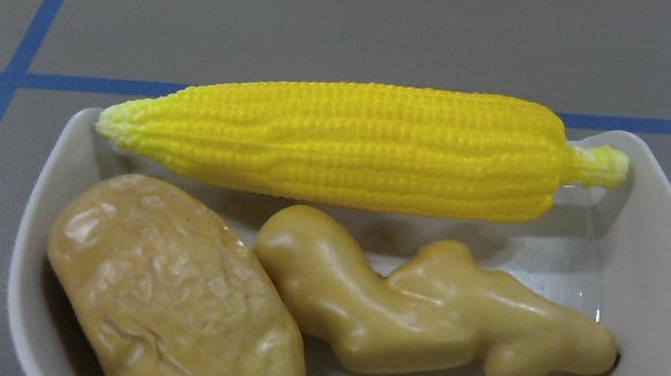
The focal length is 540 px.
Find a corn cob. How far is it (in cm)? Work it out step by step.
Pixel: (432, 152)
Edges: (99, 122), (628, 170)
Size in pixels = √((628 - 99)² + (170 - 122)²) = 531 px
True size ≈ 19.9 cm
Depth = focal length · true size / size in pixels = 540 · 19.9 / 531 = 20.2 cm
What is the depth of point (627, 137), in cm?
22.6
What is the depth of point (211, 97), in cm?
18.7
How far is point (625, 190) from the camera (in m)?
0.22
